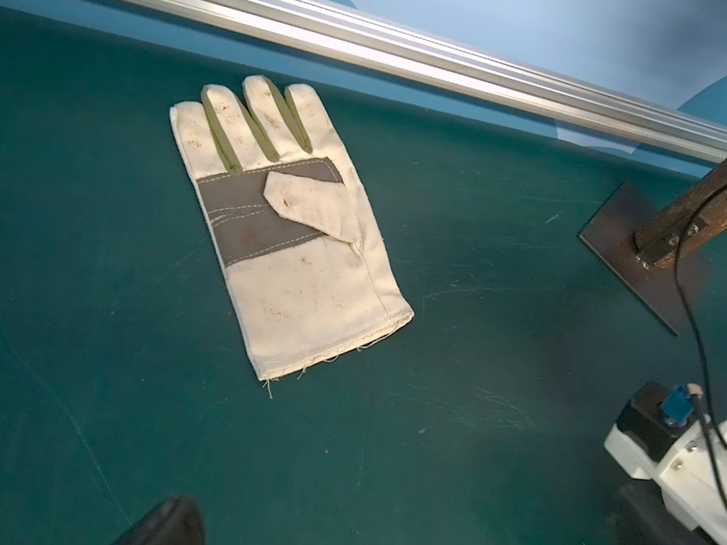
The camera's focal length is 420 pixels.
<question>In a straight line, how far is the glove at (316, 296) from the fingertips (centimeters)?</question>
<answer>23.3cm</answer>
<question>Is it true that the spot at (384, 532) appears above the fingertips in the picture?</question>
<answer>no</answer>
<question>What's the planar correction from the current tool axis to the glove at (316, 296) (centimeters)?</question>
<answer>6.9cm to the left; 8.2cm down</answer>
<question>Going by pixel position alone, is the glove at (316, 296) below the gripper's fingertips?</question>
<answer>no</answer>
